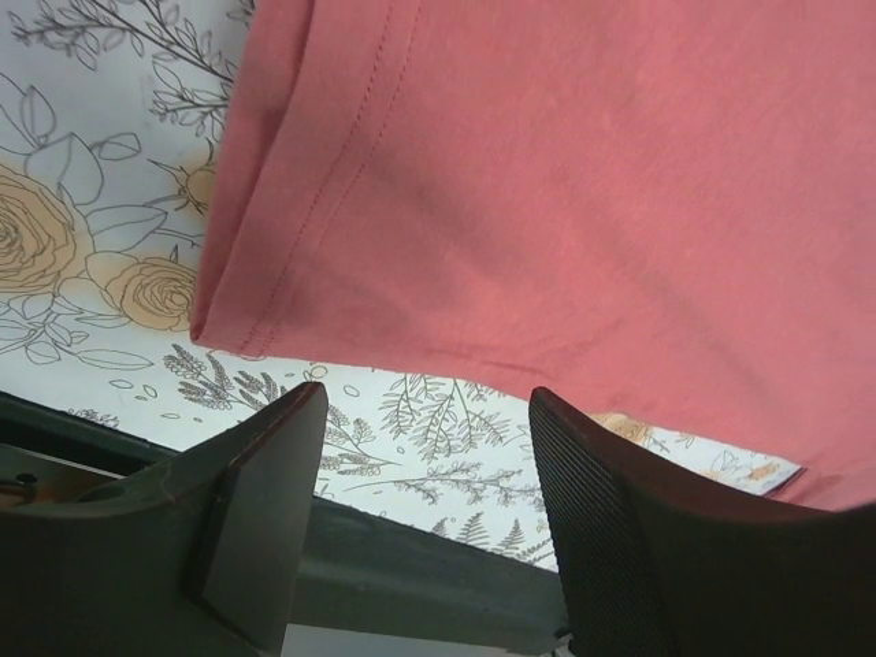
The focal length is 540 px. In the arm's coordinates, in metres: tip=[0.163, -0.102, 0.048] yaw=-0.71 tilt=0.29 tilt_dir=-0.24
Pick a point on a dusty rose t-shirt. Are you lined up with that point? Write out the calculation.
Dusty rose t-shirt: pixel (607, 204)
Spot straight below the gripper: (396, 319)
Offset right in the image ≈ 0.066 m
Offset up in the image ≈ 0.032 m
Image right, in the arm's axes = (cos(yaw), sin(yaw)) = (cos(-0.71), sin(-0.71)) = (0.758, -0.652)
Image up, in the arm's axes = (-sin(yaw), cos(yaw)) = (0.652, 0.758)
Move = offset right × image right + offset up × image up = 0.066 × (0.758, -0.652) + 0.032 × (0.652, 0.758) = (0.071, -0.019) m
Target = tip + move = (0.163, -0.102) + (0.071, -0.019) = (0.234, -0.121) m
Length of the move = √(0.071² + (-0.019)²) = 0.073 m
Lined up (within 0.02 m)? 0.073 ≥ 0.02, so no
